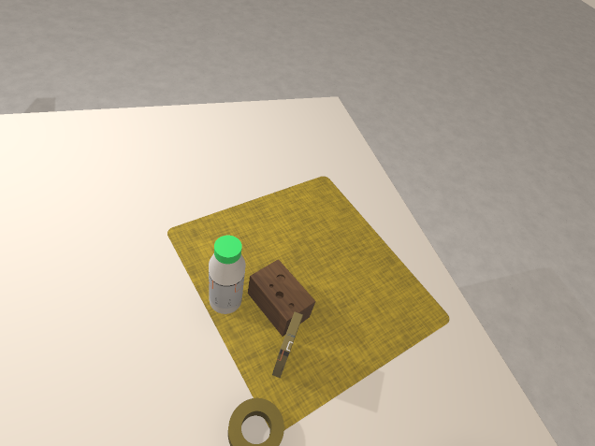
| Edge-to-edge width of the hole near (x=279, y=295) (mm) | 10 mm |
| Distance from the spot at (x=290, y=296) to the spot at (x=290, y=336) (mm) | 77 mm |
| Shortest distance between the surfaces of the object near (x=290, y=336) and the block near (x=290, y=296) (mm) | 6 mm |
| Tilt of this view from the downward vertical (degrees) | 41° |
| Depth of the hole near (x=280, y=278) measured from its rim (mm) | 4 mm |
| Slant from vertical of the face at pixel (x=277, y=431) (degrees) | 90° |
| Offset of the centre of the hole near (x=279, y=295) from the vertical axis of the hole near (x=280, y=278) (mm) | 25 mm |
